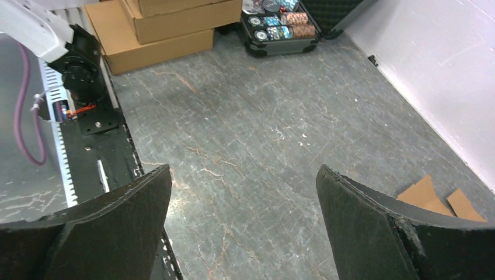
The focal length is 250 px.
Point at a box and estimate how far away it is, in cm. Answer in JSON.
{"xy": [162, 26], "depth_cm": 55.4}
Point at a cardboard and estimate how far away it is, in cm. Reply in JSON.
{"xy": [457, 200], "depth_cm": 55.5}
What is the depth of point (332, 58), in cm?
73.6
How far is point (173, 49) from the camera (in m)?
0.613
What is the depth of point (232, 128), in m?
0.564
